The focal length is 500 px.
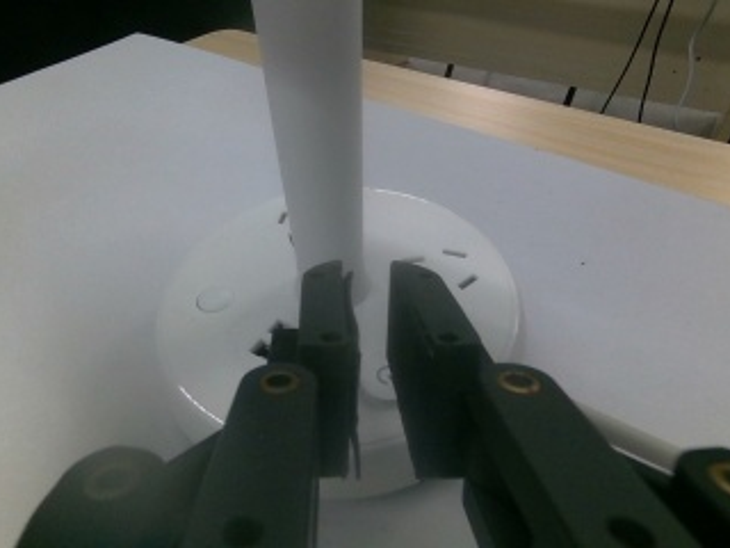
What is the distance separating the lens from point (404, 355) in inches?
3.61

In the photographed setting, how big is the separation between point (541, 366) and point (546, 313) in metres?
0.024

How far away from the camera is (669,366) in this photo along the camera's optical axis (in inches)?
6.64

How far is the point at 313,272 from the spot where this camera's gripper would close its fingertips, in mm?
21

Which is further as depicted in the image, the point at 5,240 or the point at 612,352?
the point at 5,240

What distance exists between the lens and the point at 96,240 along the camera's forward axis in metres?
0.225

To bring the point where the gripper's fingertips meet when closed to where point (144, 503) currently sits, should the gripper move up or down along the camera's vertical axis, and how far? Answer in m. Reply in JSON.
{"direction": "down", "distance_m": 0.019}

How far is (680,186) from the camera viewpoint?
0.276 m

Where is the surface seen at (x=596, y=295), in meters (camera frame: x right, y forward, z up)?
(0.086, 0.192, -0.008)

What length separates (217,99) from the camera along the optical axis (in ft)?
1.089

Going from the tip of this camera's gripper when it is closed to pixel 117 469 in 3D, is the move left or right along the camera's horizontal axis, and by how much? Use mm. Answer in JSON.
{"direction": "left", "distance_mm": 28}

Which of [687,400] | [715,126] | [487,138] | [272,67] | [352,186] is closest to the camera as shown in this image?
[272,67]

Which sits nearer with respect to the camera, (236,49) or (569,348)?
(569,348)

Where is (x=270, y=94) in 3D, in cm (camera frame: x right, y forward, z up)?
(-2.1, 11.0, 4.0)

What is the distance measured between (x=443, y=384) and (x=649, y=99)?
53.64 inches

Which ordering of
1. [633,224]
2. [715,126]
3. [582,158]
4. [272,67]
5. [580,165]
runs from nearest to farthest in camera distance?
[272,67], [633,224], [580,165], [582,158], [715,126]

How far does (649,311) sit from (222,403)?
5.98 inches

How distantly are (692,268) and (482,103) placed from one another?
19.8 centimetres

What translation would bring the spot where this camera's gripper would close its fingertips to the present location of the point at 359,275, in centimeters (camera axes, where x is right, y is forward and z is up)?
(-0.1, 3.2, 0.6)

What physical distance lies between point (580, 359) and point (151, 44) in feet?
1.397

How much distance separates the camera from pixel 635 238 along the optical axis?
0.215m

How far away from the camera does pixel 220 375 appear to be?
133mm

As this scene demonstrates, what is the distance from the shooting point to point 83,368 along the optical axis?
0.561ft

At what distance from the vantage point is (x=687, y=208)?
0.746 feet

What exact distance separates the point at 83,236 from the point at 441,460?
0.215 metres

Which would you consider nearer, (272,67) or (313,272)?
(272,67)

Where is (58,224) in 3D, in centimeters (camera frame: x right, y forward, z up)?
(-15.4, 23.6, 2.5)
